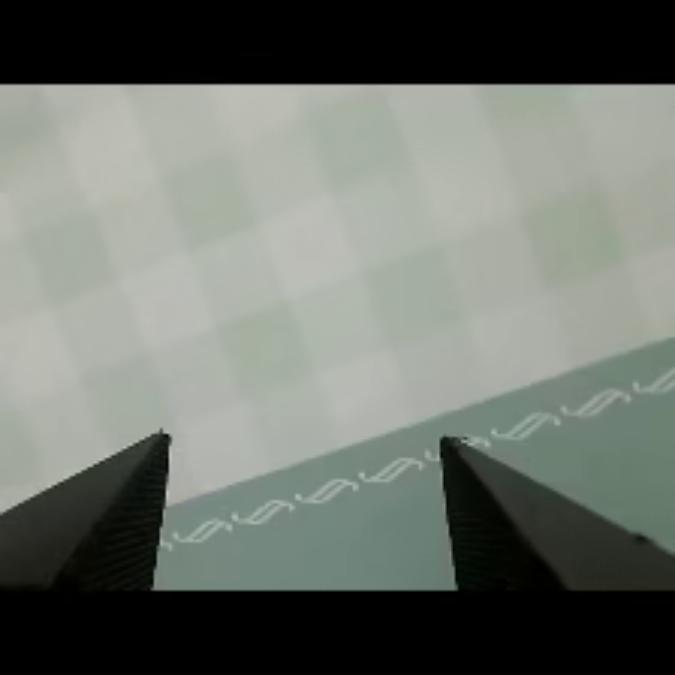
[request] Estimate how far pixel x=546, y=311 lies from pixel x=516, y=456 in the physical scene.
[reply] 2.9 inches
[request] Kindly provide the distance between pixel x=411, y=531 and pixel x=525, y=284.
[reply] 5.4 inches
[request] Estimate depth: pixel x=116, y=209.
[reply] 14.3 inches
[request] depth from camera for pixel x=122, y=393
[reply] 14.9 inches
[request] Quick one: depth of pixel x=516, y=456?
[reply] 14.1 inches
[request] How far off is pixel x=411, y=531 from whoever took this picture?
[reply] 14.6 inches
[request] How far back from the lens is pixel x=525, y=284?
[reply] 13.6 inches
